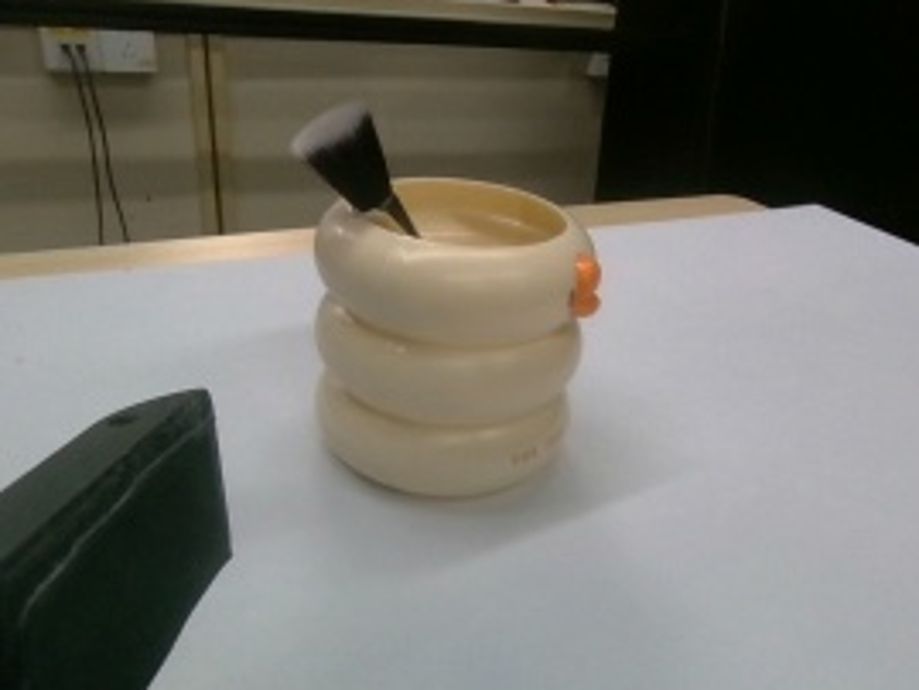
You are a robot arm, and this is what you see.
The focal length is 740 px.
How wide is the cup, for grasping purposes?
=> About 9.4 cm.
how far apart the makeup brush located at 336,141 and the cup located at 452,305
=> They're about 6.2 cm apart.
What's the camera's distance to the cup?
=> Approximately 23.5 cm.
